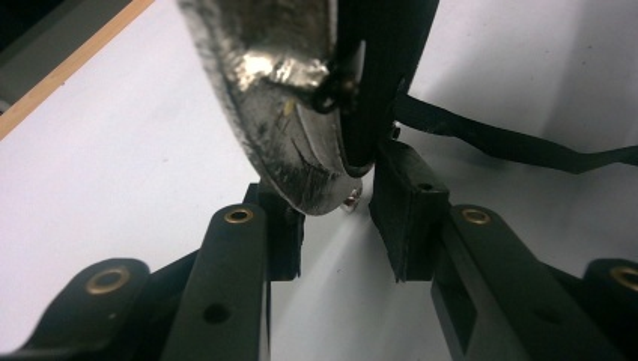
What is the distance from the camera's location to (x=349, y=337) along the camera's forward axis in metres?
0.108

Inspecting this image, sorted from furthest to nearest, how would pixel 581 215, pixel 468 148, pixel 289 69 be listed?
1. pixel 468 148
2. pixel 581 215
3. pixel 289 69

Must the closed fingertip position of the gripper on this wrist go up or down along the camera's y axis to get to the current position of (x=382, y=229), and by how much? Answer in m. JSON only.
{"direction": "down", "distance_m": 0.020}

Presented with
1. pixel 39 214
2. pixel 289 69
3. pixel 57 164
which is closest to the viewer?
pixel 289 69

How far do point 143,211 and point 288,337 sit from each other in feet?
0.337

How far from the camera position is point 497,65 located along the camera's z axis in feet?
0.496

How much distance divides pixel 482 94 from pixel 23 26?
6.007 feet

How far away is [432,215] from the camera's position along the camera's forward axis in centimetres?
8.0

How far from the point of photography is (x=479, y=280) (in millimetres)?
60

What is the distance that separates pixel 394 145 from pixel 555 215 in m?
0.062

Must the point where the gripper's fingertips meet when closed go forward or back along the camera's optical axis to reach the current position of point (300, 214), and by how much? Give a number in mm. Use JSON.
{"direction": "back", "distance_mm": 23}

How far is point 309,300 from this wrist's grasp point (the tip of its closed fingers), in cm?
5.0

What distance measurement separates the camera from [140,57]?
0.843 feet

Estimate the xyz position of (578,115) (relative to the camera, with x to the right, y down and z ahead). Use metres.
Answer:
(0.102, -0.026, 0.127)

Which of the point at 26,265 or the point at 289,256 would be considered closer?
the point at 289,256

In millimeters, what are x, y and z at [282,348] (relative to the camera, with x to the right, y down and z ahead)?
(-13, 58, 113)

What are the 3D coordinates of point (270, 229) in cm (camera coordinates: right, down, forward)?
(-1.2, 1.2, 8.3)

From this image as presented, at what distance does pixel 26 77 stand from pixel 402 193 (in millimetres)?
1687

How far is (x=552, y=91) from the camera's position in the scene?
136mm

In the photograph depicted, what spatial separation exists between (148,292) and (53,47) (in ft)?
5.700

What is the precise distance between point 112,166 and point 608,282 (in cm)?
22.4

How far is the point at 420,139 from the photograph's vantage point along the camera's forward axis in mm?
137

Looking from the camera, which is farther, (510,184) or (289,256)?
(510,184)

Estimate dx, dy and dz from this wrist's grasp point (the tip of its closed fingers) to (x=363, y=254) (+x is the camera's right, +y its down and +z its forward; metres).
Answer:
(0.012, 0.032, 0.015)

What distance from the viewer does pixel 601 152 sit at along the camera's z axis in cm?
11.7

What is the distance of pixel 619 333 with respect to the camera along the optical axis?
5.7cm
